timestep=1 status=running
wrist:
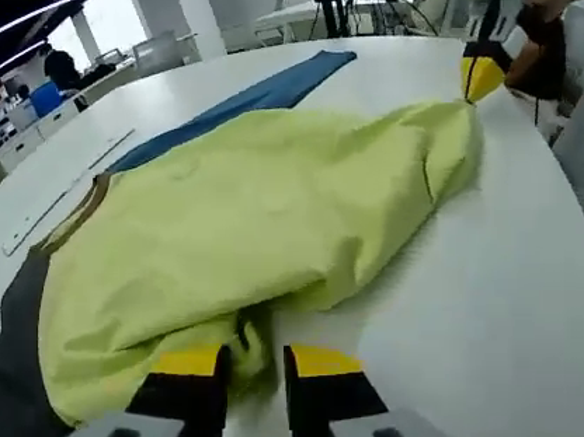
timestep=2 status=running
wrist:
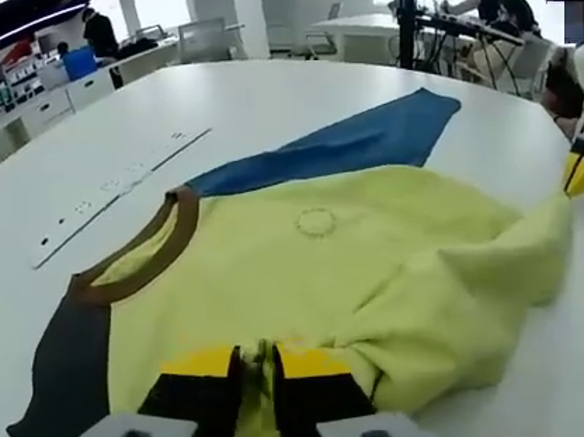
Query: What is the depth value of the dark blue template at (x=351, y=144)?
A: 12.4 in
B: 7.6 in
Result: A
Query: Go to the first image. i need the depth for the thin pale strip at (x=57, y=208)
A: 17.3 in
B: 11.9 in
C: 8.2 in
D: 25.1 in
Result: B
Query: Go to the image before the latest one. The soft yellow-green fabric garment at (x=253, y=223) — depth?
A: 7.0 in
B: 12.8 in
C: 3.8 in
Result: A
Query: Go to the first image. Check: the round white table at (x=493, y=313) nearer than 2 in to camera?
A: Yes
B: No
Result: B
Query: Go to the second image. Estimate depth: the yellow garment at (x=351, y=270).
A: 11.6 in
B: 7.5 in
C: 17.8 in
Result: B
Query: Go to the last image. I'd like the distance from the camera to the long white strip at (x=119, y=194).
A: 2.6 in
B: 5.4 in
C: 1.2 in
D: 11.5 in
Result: D
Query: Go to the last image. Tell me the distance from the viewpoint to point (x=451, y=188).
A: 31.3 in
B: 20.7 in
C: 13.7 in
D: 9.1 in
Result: D
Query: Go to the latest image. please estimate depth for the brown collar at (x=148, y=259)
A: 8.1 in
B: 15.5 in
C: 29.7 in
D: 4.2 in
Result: A
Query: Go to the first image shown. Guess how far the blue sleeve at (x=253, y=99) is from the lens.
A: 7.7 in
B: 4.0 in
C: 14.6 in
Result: C
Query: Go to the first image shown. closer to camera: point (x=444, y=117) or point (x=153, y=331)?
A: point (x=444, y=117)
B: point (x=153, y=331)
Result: B
